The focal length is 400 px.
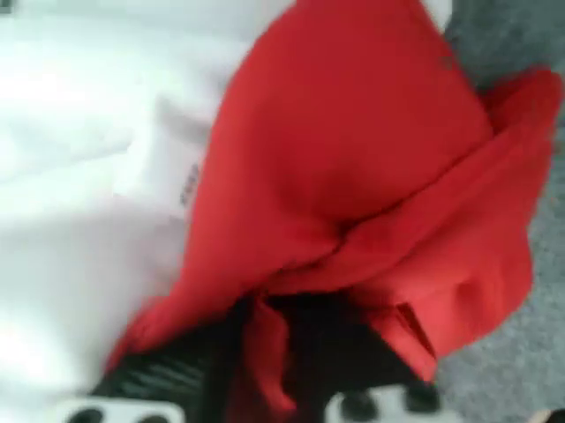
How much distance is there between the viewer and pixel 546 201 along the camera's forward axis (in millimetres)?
158

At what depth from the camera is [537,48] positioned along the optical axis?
0.455ft

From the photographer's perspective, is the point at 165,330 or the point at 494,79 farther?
the point at 494,79

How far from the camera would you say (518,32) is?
137 mm

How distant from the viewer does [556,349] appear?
0.595ft

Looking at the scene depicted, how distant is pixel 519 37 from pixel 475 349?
5.17 inches

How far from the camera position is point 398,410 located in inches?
2.87

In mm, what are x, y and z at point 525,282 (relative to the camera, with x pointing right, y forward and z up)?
(89, 145, -25)

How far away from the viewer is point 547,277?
170mm

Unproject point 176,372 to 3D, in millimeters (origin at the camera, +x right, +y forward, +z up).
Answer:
(-23, 86, -34)

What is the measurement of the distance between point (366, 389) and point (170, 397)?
3.9 centimetres

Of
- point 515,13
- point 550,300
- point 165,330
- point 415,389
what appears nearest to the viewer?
point 415,389

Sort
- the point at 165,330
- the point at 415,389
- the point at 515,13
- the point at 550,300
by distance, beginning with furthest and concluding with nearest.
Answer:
the point at 550,300
the point at 515,13
the point at 165,330
the point at 415,389

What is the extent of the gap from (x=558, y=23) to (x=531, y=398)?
0.547 ft

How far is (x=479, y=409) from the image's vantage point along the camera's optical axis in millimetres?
195

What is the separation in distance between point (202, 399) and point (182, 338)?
2.1 centimetres

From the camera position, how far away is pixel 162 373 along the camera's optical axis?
0.086 metres

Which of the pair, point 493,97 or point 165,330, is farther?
point 493,97

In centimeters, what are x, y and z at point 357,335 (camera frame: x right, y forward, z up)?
(1.8, 9.7, -3.0)

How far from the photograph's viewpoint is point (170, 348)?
0.094 metres

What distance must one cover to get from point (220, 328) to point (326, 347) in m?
0.028
